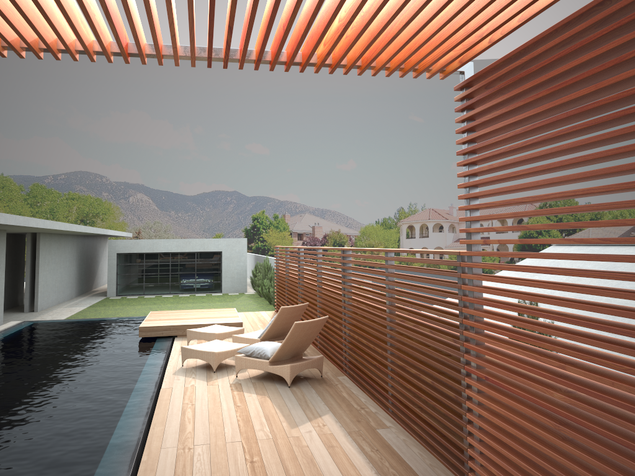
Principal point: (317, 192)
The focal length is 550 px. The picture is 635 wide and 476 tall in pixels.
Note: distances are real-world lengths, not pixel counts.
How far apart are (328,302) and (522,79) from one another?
5757 millimetres

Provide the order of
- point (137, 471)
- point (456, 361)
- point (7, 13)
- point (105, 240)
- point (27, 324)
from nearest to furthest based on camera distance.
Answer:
point (7, 13)
point (456, 361)
point (137, 471)
point (27, 324)
point (105, 240)

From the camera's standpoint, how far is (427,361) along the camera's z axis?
4783 millimetres

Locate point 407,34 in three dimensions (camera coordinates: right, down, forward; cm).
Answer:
(57, -99, 344)

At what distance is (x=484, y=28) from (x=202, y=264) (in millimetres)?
25910

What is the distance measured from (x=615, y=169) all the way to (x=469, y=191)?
154 centimetres

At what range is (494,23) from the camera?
3.28 metres

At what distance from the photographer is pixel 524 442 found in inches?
136

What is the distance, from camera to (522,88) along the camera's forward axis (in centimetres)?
339

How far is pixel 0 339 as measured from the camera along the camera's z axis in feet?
35.4

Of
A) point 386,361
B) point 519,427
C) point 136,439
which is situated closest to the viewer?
point 519,427

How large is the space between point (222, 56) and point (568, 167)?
7.72 feet

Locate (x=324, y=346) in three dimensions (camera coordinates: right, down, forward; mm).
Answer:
(114, 2465, 8761)

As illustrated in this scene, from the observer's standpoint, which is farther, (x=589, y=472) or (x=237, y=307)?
(x=237, y=307)

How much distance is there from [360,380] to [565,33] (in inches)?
198

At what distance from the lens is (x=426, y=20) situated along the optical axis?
3157mm

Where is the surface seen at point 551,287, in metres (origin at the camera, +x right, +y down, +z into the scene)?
(1.32, 0.54, 3.09)

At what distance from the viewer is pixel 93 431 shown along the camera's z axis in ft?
17.8

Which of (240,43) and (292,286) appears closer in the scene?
(240,43)

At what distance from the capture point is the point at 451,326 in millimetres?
4375

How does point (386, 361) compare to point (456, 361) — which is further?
point (386, 361)

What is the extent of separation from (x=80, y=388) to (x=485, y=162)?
5.91m

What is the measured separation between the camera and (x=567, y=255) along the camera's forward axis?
296 cm
